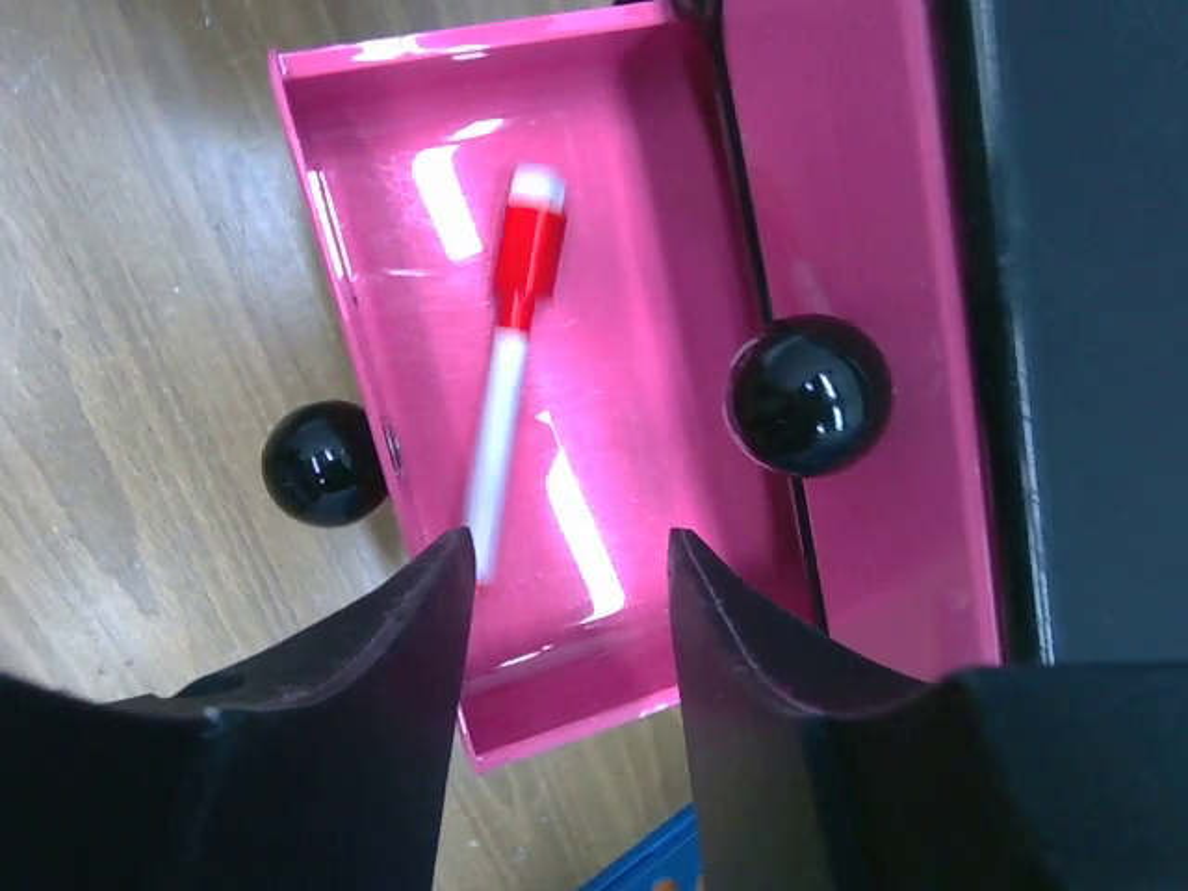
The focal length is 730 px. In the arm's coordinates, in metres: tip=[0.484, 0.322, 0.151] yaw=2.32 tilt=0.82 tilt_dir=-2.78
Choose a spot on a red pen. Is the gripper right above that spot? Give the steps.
Red pen: at (533, 218)
Spot straight below the gripper: (506, 502)
Error right in the image ≈ 0.008 m
Error up in the image ≈ 0.073 m
Image right, in the arm's axes = (cos(yaw), sin(yaw)) = (cos(2.32), sin(2.32)) = (-0.681, 0.732)
Image up, in the arm's axes = (-sin(yaw), cos(yaw)) = (-0.732, -0.681)
Move = error right × image right + error up × image up = 0.008 × (-0.681, 0.732) + 0.073 × (-0.732, -0.681) = (-0.059, -0.044) m
Goal = tip + move = (0.484, 0.322) + (-0.059, -0.044) = (0.425, 0.278) m
Distance to move = √((-0.059)² + (-0.044)²) = 0.074 m
Lined up (within 0.02 m)? 0.074 ≥ 0.02, so no
